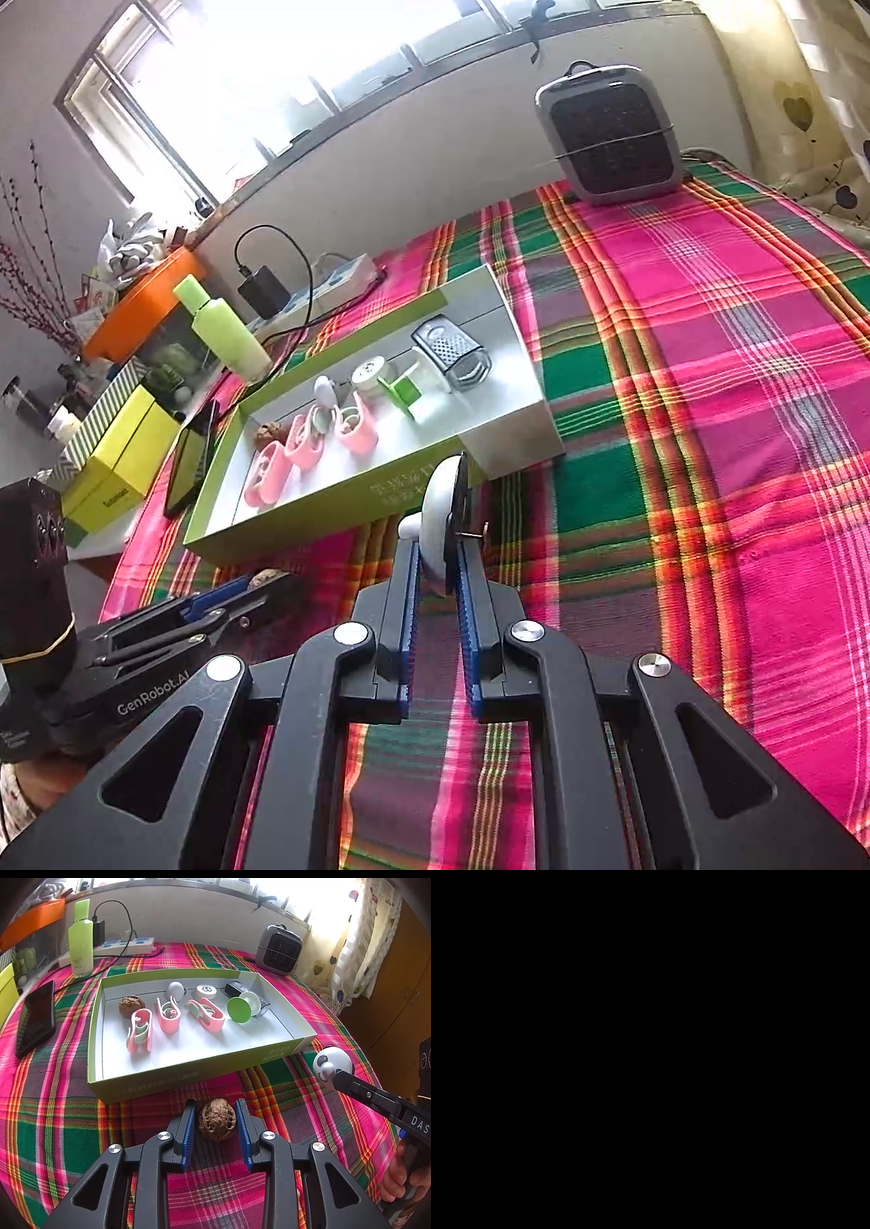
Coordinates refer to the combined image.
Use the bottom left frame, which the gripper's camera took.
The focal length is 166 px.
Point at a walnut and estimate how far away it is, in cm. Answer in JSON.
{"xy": [217, 1122], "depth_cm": 10.3}
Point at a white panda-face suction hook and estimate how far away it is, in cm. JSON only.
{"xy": [332, 1064], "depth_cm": 12.9}
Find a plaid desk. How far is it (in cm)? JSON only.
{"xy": [309, 997], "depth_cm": 36.4}
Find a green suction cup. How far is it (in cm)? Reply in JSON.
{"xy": [239, 1010], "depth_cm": 19.0}
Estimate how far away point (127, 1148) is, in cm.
6.9
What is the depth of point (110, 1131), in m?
0.10
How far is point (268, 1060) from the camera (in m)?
0.17
